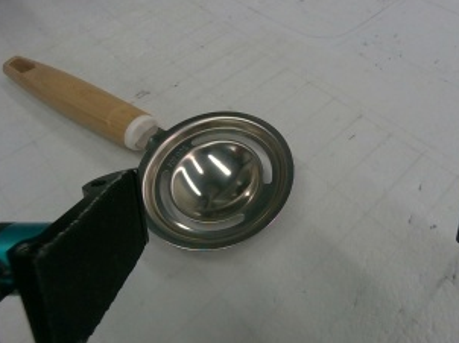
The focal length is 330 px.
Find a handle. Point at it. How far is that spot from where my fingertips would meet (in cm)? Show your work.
Where the fingertips would meet: at (291, 185), depth: about 11.2 cm
Handle: at (87, 103), depth: about 17.0 cm
Forward = object depth - fingertip depth = 17.0 - 11.2 = 5.8 cm
Right of the fingertips: about -10.1 cm
Down from the fingertips: about -3.9 cm
Distance = sqrt(forward^2 + right^2 + down^2) = sqrt(5.8^2 + (-10.1)^2 + (-3.9)^2) = 12.3 cm
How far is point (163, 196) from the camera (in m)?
0.147
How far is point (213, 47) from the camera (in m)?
0.226
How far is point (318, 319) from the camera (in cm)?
12.6
